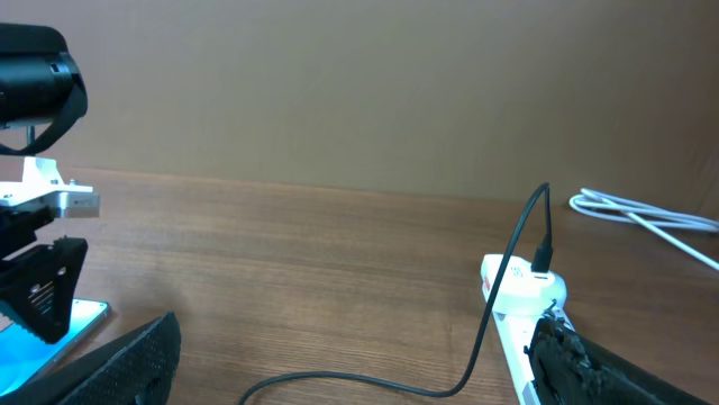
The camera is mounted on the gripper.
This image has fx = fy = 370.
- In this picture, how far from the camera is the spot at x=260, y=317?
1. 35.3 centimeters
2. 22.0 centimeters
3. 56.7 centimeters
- 1
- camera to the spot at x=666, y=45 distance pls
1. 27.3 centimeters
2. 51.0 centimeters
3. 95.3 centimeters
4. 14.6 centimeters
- 2
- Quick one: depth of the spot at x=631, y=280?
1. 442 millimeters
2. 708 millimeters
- 1
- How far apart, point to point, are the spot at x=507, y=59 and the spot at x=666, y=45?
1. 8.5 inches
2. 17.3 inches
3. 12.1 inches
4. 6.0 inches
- 1
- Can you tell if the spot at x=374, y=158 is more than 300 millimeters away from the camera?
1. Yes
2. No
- 1
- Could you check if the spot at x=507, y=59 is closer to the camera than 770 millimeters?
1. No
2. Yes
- 2
